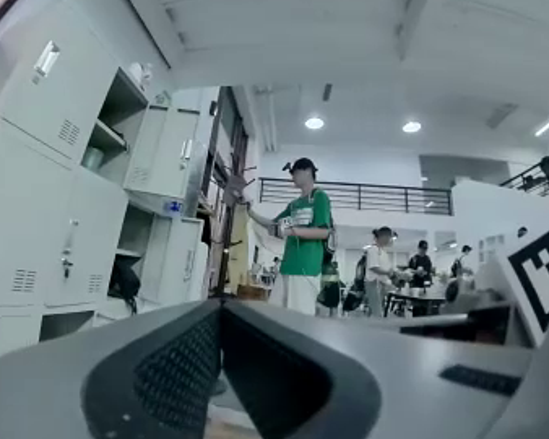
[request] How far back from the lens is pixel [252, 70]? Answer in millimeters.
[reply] ~1799 millimeters
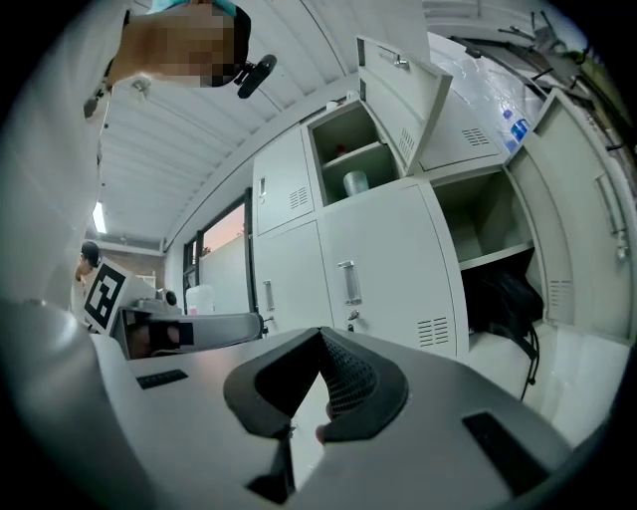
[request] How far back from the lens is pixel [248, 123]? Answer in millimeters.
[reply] ~1228 millimeters
